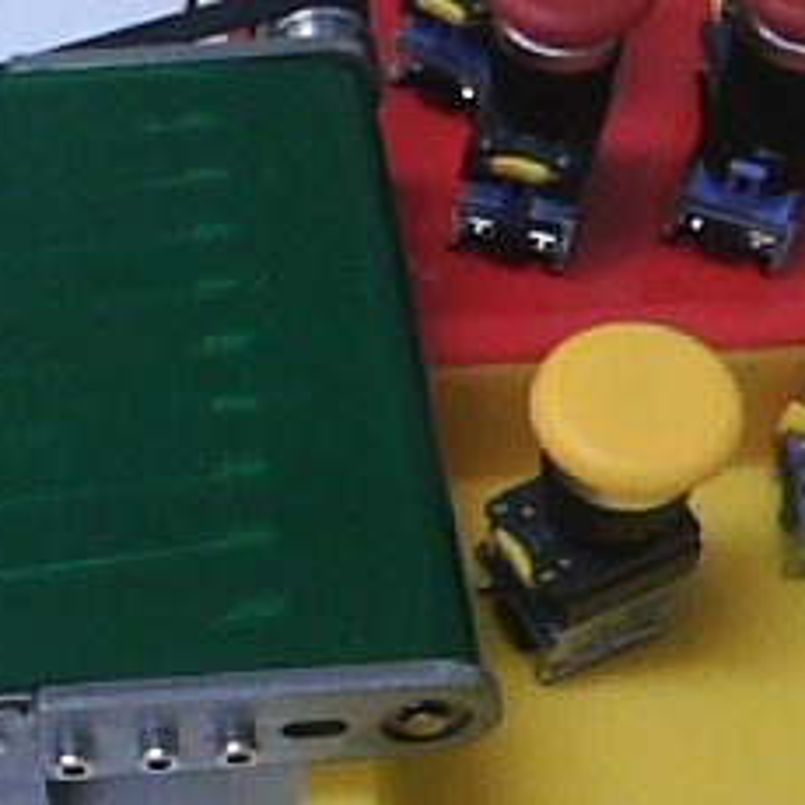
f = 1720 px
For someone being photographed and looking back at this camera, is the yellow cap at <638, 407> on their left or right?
left
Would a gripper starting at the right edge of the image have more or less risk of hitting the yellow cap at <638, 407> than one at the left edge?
more
